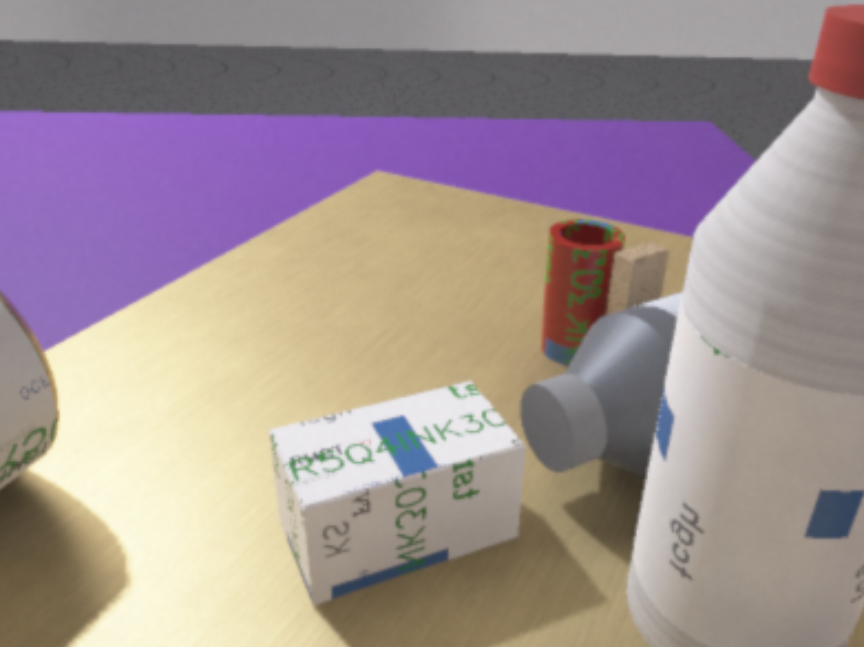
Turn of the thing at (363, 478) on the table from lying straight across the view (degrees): 23
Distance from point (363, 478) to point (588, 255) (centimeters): 14
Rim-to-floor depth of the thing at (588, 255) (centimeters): 5
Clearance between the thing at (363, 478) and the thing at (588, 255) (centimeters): 8
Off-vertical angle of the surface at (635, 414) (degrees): 23
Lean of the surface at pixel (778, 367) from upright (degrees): 1
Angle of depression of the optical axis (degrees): 30
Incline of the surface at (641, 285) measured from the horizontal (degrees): 90
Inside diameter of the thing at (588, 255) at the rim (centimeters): 2
